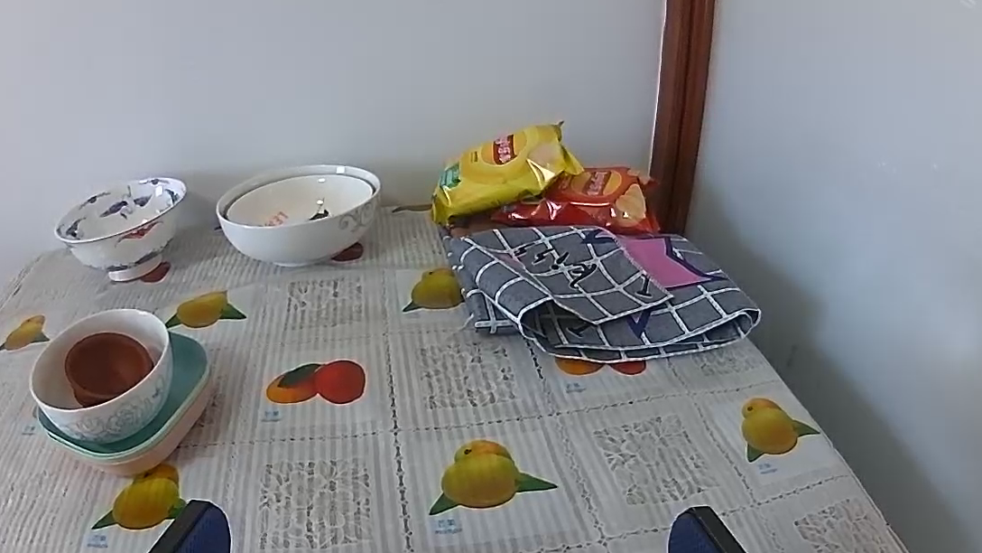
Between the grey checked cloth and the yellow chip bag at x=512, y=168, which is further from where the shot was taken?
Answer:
The yellow chip bag.
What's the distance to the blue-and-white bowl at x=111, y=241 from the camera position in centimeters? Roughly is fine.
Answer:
~53 centimeters.
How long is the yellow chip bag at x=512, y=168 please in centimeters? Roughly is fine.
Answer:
~17 centimeters.
